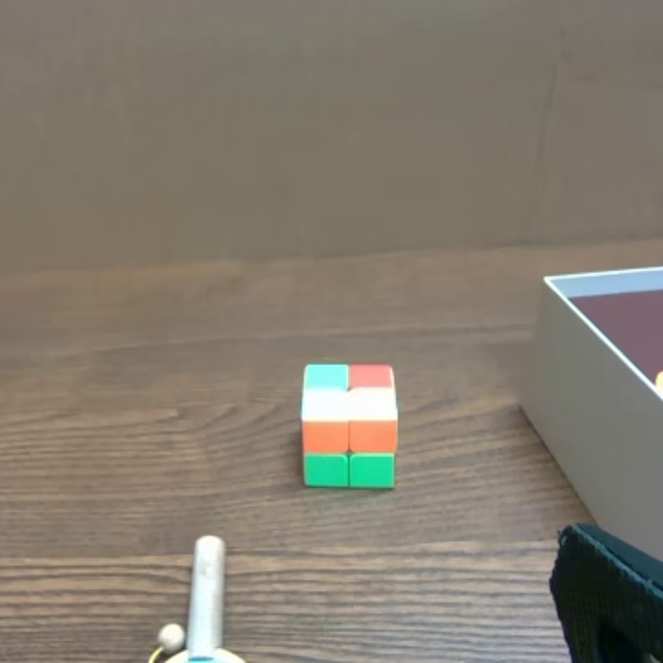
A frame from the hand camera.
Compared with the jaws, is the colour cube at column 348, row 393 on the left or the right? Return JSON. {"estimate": "right"}
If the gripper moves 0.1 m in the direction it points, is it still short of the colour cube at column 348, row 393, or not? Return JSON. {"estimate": true}
